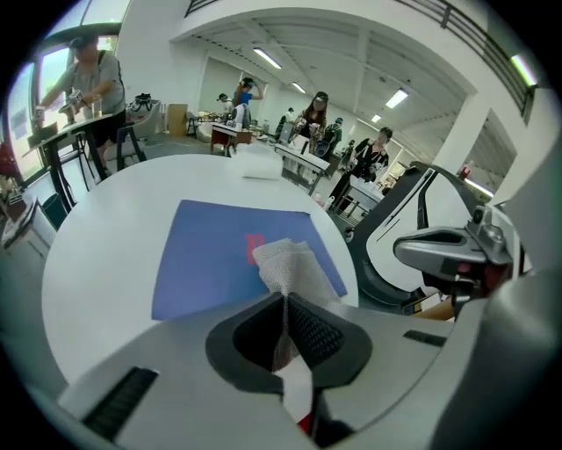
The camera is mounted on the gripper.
Query: What is the distance between the camera and pixel (334,276)?
Result: The depth of pixel (334,276) is 164mm.
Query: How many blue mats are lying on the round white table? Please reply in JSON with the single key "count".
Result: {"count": 1}
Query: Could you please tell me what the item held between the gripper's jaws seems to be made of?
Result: Light grey or white fabric
Query: Distance of pixel (359,250) relative to pixel (364,186)?
Result: A string stretched from pixel (364,186) to pixel (359,250) would measure 820mm.
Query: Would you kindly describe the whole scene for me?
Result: A gripper holds a piece of pale cloth above a round white table, where a blue mat with a red mark lies flat. Behind it is a large, bright indoor space with white walls, ceiling lights and several people standing at other tables.
